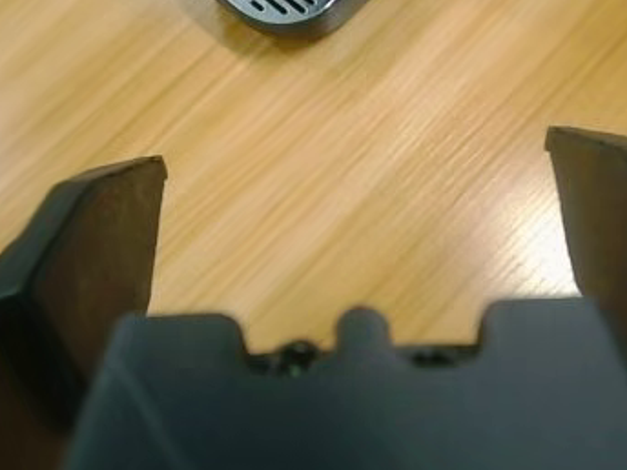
estimated depth of the spot at pixel (x=474, y=135): 0.245 meters
estimated depth of the spot at pixel (x=405, y=323): 0.230 meters
estimated depth of the spot at pixel (x=130, y=368): 0.057 meters
estimated depth of the spot at pixel (x=146, y=88): 0.266 meters
estimated depth of the spot at pixel (x=491, y=6): 0.258 meters
estimated depth of the spot at pixel (x=558, y=20): 0.253 meters
the spot at pixel (x=494, y=170) range from camera: 0.240 meters
